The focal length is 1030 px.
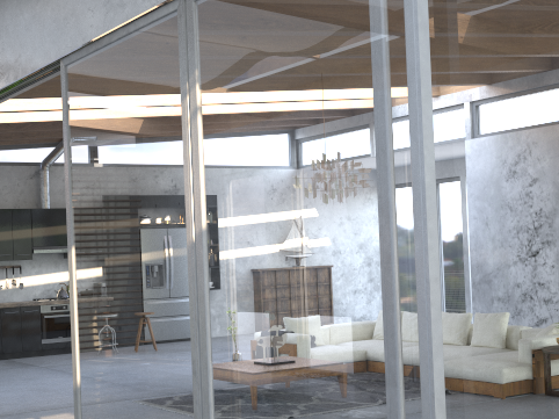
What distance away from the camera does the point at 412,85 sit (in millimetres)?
3644

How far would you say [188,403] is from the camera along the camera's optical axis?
17.3 ft

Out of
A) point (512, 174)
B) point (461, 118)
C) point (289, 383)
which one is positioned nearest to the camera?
point (512, 174)

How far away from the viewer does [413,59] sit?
3636 millimetres

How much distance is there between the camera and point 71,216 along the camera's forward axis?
6.68 meters

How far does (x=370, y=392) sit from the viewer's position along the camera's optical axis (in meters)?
3.90

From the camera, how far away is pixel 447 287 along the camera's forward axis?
3.63 metres

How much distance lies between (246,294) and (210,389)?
62cm

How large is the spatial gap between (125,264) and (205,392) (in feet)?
3.80

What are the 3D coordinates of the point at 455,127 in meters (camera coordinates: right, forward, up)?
(0.62, 3.59, 0.29)

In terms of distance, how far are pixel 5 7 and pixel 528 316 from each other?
5576 mm

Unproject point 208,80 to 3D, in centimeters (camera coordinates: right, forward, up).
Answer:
(-34, 502, 62)

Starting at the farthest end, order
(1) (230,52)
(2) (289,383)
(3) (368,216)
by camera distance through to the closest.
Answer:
(1) (230,52) → (2) (289,383) → (3) (368,216)

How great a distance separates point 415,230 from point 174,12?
225 cm

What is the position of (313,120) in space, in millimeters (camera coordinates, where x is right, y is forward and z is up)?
(141, 4216, 364)

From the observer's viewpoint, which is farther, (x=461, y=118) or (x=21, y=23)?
(x=21, y=23)

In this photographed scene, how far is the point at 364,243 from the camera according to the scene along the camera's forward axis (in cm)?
392

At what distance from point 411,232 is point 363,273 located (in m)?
0.34

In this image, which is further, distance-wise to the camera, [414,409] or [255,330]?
[255,330]

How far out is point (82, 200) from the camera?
6.50 metres

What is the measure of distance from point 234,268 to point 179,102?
997 millimetres

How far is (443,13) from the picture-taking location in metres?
3.63

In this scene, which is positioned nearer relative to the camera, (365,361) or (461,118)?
(461,118)
